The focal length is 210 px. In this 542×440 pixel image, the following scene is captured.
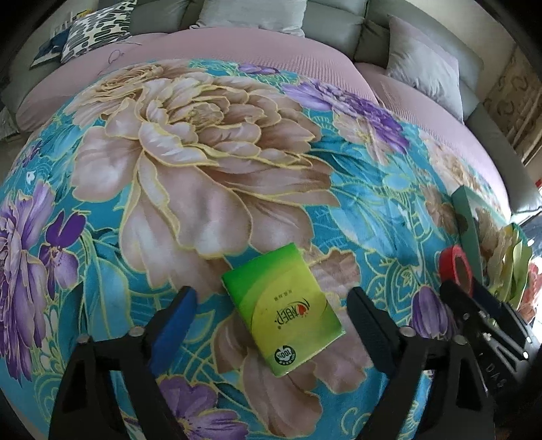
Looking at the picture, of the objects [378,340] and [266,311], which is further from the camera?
[266,311]

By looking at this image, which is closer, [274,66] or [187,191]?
[187,191]

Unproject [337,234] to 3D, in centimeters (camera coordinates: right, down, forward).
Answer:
(5.1, 0.1, 15.0)

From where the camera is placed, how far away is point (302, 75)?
280mm

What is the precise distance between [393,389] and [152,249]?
14.6 cm

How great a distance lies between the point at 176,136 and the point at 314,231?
146mm

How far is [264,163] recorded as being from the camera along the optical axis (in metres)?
0.164

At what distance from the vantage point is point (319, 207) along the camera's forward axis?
0.155 metres

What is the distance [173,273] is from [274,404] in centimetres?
10.3

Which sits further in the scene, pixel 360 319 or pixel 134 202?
pixel 134 202

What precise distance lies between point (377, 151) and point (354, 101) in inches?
5.14

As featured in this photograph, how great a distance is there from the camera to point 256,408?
0.090 metres

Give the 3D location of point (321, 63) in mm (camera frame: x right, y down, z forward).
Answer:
(116, -382, 343)

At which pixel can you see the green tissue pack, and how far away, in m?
[285, 308], 0.102 m

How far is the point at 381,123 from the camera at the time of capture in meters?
0.248

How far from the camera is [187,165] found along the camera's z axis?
0.151 m

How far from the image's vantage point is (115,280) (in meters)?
0.107

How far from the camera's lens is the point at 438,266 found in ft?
0.517
